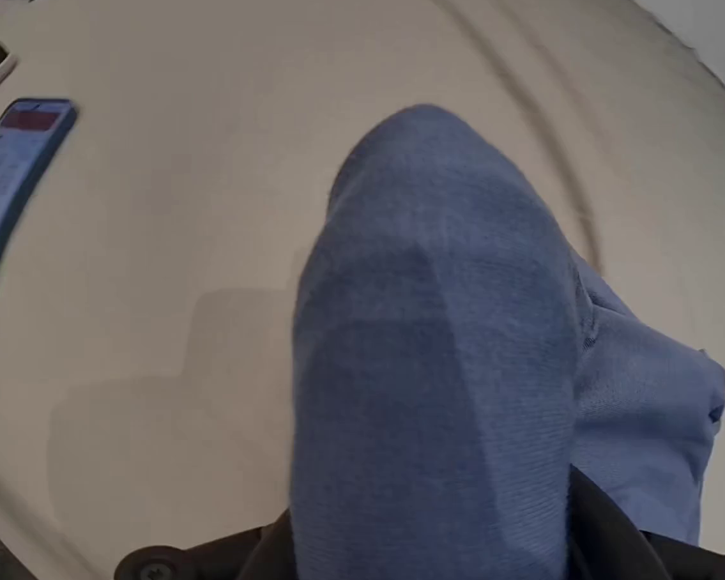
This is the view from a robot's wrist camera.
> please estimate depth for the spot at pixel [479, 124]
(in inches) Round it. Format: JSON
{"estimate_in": 9}
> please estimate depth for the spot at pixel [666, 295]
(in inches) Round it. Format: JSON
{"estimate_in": 8}
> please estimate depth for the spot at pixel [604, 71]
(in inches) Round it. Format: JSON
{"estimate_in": 13}
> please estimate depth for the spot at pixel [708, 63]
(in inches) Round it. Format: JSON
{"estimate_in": 26}
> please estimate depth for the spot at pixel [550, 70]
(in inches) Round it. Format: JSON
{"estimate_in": 11}
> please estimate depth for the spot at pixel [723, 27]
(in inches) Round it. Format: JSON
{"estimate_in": 21}
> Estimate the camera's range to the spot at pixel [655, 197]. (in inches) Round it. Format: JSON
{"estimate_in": 10}
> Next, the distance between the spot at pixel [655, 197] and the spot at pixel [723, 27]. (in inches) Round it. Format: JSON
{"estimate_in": 46}
